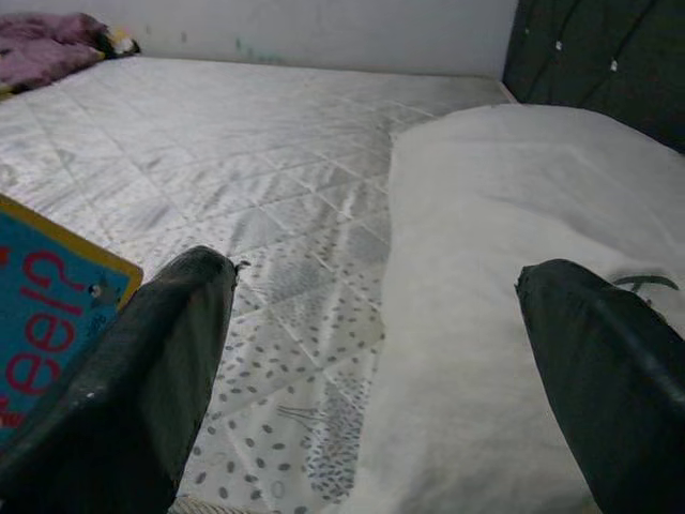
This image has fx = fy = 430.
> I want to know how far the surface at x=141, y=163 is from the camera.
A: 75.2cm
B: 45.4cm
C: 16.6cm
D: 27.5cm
A
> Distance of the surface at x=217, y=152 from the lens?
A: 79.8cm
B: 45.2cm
A
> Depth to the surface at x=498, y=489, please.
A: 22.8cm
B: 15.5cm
A
